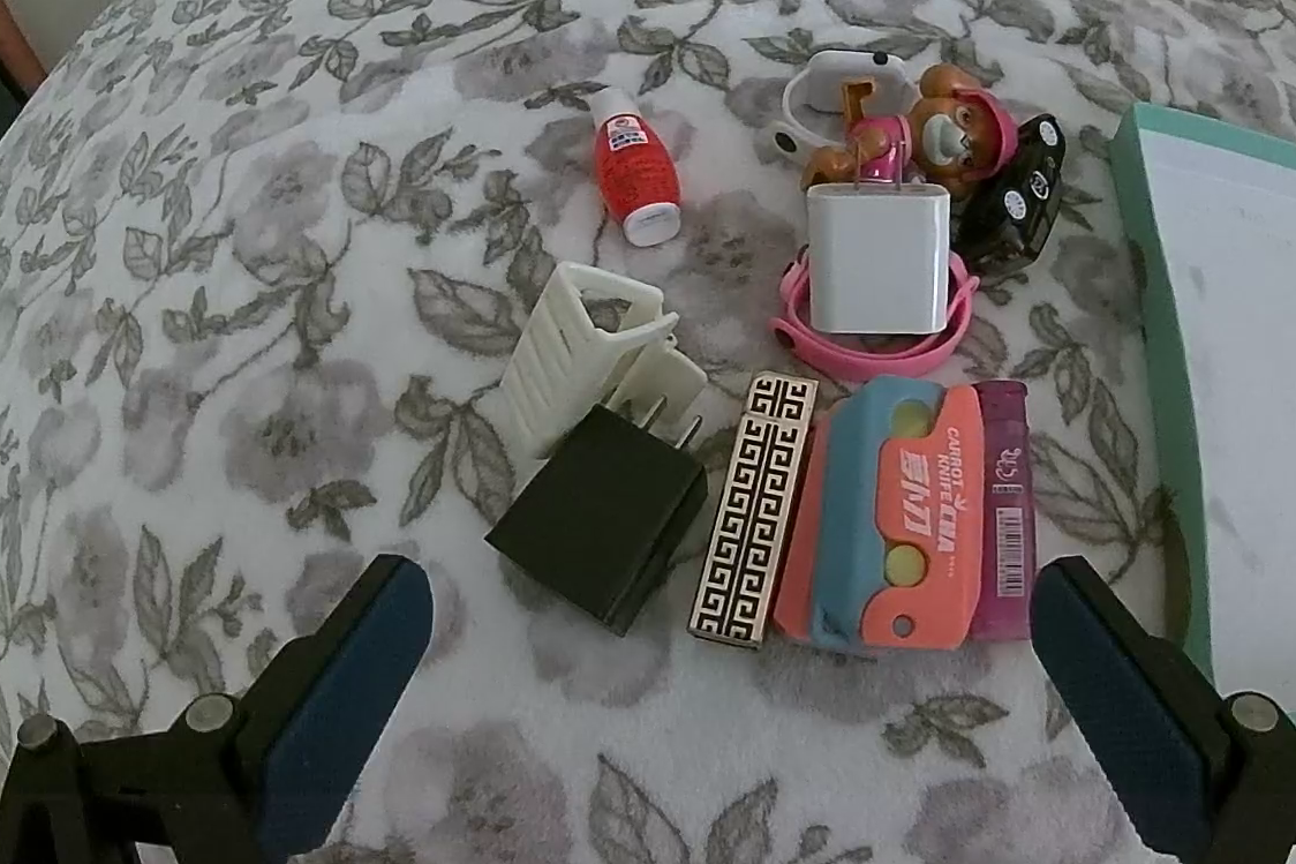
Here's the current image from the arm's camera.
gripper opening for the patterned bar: 2.0cm.
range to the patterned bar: 18.5cm.
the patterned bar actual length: 7.8cm.
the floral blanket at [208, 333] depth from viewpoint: 24.2cm.
